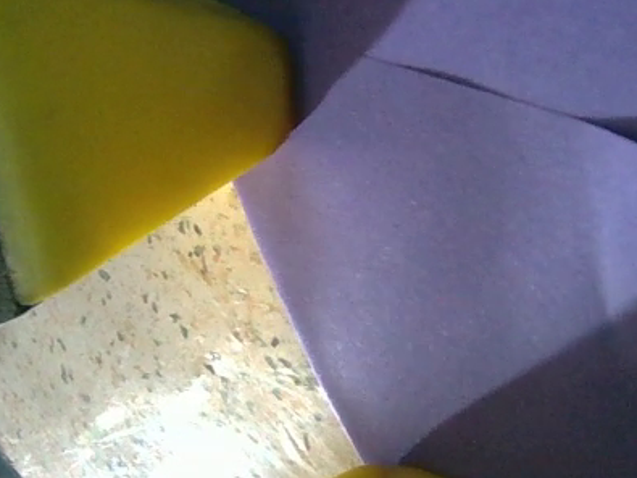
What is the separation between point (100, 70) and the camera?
65 millimetres

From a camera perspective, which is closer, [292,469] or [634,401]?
[634,401]

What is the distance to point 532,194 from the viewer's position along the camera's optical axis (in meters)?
0.064

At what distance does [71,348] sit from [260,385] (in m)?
0.076

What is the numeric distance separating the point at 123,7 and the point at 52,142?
0.050ft

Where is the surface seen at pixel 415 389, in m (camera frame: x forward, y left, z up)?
(0.082, -0.013, -0.020)

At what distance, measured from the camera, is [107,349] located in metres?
0.151

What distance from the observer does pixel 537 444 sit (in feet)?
0.231

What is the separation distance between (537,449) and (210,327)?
2.56 inches

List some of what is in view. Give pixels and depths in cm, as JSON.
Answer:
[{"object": "folded panel", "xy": [492, 291], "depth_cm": 7.0}]

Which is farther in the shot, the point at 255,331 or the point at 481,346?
the point at 255,331

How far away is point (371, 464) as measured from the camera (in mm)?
93

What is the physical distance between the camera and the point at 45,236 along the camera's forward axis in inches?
2.59

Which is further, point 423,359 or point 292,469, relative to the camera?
point 292,469

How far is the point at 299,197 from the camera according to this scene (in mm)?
89

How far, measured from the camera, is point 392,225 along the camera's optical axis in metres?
0.079

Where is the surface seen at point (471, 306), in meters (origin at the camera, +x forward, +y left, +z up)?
(0.073, -0.018, -0.008)
